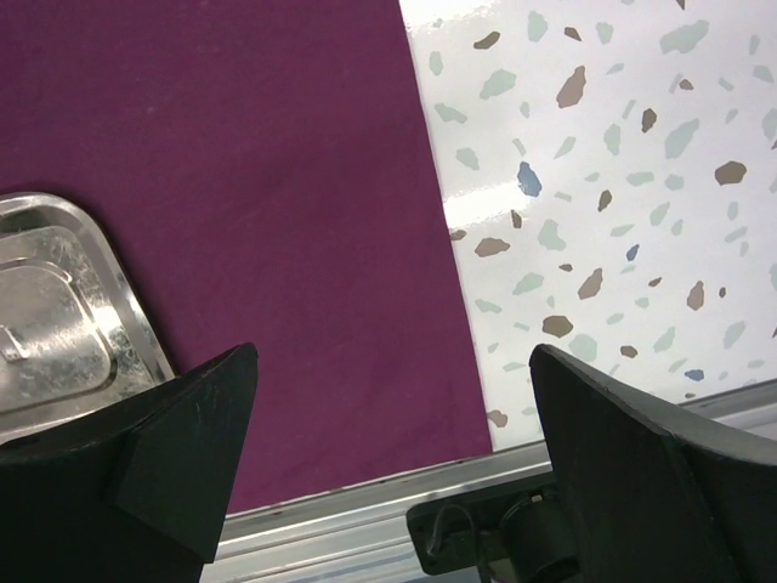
pointing line of jaws within 0.04 m of the maroon cloth at pixel [240, 140]
No.
How far must you still advance to be level with the tray at pixel [79, 346]? Use a full sentence.
Along the gripper's pointing direction, the tray at pixel [79, 346] lies ahead of the fingertips by 0.082 m.
I'd like the distance from the camera to the maroon cloth at pixel [240, 140]. Use a full sentence.
As far as I can tell, the maroon cloth at pixel [240, 140] is 0.253 m from the camera.
Side offset from my fingertips to the tray at pixel [79, 346]? Use a full sentence.
Laterally, the tray at pixel [79, 346] lies away from the gripper tips by 0.195 m to the left.
